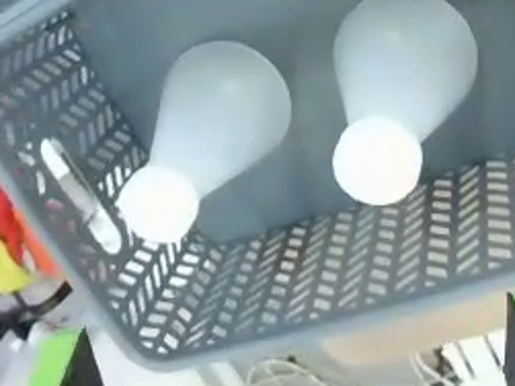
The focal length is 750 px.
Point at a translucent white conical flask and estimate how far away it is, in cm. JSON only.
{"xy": [222, 116], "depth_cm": 41.1}
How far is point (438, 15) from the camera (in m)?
0.392
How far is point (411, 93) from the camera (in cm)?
35.4
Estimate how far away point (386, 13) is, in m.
0.396
